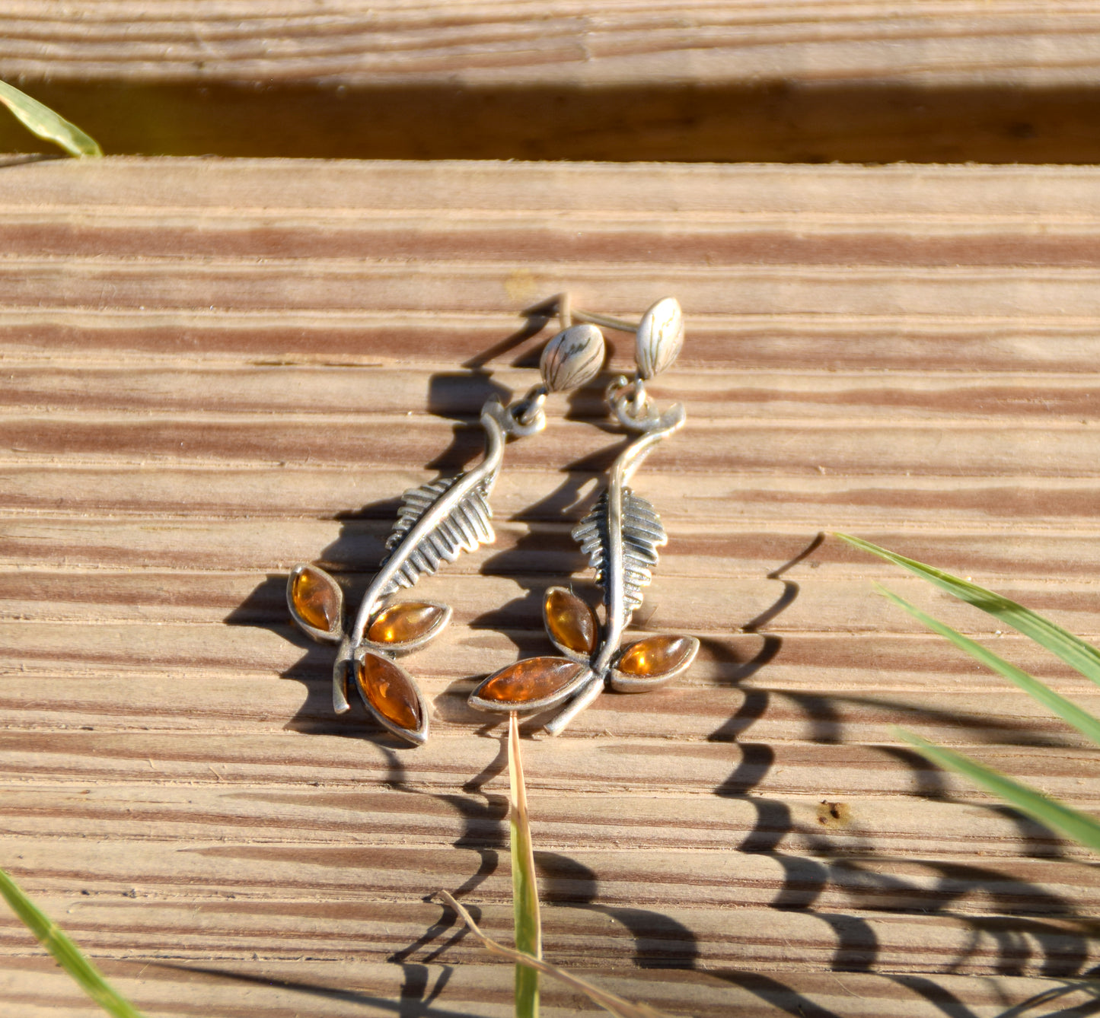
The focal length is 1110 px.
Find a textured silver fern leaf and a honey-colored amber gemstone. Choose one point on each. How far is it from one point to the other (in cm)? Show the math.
Textured silver fern leaf: at (632, 544), depth ≈ 10.8 cm
Honey-colored amber gemstone: at (529, 679), depth ≈ 10.6 cm
Gap in the image plane ≈ 1.6 cm
Depth gap = 10.8 − 10.6 = 0.2 cm
Distance = √(gap in the image plane² + depth gap²) = √(1.6² + 0.2²) = 1.6 cm
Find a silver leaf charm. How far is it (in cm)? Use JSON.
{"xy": [659, 338], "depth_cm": 10.9}
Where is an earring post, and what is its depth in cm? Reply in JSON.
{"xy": [604, 321], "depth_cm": 11.6}
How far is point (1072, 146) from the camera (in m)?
0.118
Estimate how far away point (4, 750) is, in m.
0.107
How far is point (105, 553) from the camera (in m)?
0.112
